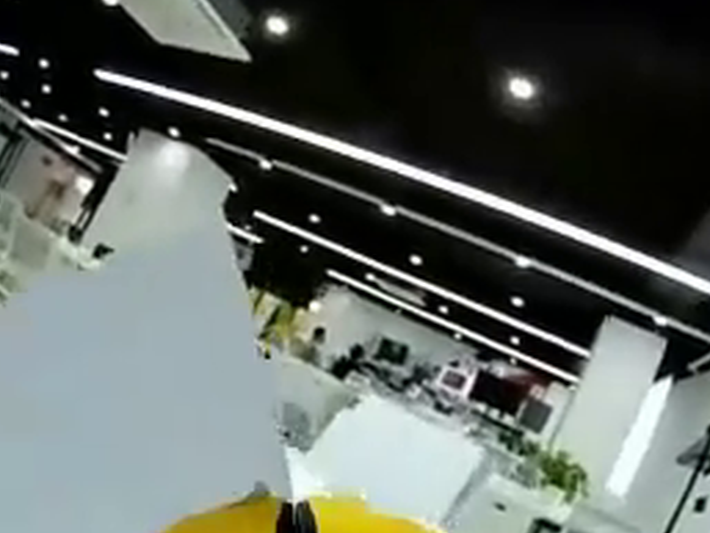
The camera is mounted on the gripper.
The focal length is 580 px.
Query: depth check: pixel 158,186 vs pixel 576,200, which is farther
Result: Pixel 158,186 is further away.
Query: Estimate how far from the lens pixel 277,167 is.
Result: That's 4.95 meters.
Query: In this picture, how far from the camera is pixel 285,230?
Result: It's 4.99 meters away.
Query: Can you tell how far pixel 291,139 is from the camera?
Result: Looks like 4.92 meters.
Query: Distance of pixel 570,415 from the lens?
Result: 5.24 meters.
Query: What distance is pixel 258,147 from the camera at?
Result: Approximately 4.90 meters.
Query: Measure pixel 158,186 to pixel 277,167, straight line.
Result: Looks like 1.05 meters.
